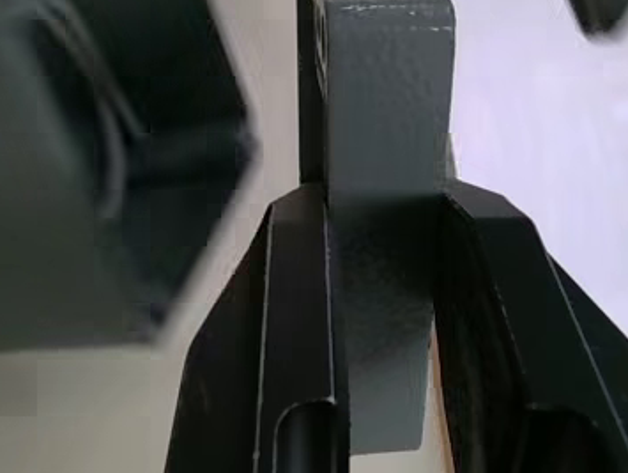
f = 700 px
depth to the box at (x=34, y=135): 9.8 cm.
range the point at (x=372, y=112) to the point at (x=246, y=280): 2.5 cm.
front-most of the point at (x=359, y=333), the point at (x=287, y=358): The point at (x=287, y=358).
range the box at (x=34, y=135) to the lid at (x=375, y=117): 5.0 cm.
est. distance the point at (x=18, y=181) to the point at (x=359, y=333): 5.6 cm.
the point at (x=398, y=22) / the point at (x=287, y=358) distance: 4.0 cm.
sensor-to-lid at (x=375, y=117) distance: 8.5 cm.
